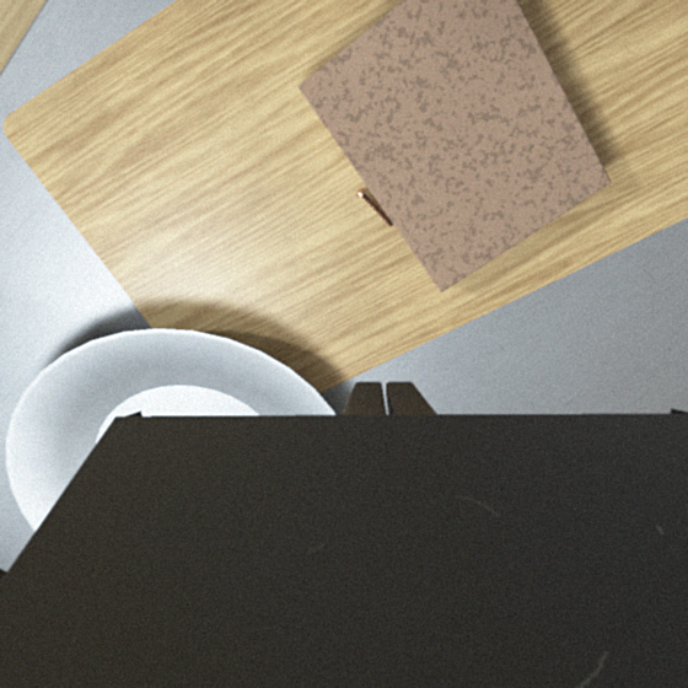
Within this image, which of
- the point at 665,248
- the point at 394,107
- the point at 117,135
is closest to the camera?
the point at 394,107

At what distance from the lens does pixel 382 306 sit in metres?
0.358

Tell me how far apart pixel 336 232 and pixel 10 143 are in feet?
0.596

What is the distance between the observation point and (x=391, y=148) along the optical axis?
0.976ft

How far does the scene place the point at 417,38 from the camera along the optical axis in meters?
0.276

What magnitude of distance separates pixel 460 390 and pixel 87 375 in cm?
23.5

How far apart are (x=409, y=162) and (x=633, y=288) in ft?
0.530

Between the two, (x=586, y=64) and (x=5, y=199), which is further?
(x=5, y=199)

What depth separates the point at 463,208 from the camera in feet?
1.021

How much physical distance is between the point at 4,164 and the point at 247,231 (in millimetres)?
136

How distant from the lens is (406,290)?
1.159ft

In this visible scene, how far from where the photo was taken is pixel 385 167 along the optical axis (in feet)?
0.990

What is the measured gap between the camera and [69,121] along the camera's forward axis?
31.1cm

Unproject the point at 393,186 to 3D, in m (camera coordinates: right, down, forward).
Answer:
(0.026, -0.082, 0.306)

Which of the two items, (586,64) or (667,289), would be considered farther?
(667,289)

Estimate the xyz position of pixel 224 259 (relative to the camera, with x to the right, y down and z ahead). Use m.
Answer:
(-0.070, -0.049, 0.344)

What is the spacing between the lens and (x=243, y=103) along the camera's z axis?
30.7 centimetres
